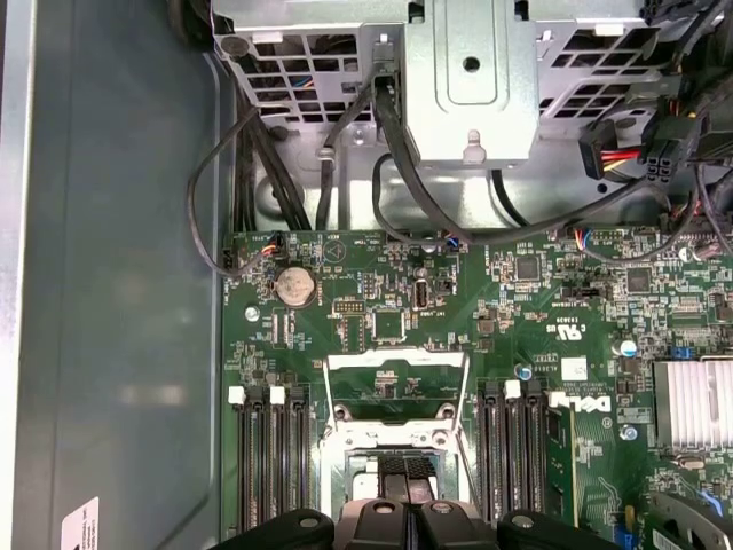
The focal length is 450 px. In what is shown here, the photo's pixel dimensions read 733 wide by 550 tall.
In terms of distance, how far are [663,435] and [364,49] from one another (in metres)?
0.23

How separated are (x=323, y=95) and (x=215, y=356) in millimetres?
144

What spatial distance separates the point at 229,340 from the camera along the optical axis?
24.2 centimetres

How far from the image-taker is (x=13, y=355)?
0.338 ft

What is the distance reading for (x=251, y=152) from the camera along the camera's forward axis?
0.857 ft

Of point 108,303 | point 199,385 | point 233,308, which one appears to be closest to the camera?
point 108,303

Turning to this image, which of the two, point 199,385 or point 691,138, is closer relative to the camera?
point 691,138

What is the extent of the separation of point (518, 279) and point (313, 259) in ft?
0.36

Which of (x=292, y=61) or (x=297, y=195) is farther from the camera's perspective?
(x=297, y=195)

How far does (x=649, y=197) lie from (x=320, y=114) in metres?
0.19

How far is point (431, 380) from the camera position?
0.777ft

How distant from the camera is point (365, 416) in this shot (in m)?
0.24

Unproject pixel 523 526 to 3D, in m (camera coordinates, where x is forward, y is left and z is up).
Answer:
(0.094, -0.033, -0.051)

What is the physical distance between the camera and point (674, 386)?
0.22 metres

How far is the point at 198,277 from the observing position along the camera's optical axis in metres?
0.22

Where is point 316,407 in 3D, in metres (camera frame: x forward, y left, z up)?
(0.237, 0.026, -0.066)

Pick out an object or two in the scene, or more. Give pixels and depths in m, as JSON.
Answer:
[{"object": "cpu cover", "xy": [389, 435], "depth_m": 0.228}]

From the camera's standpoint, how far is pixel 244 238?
24.6cm
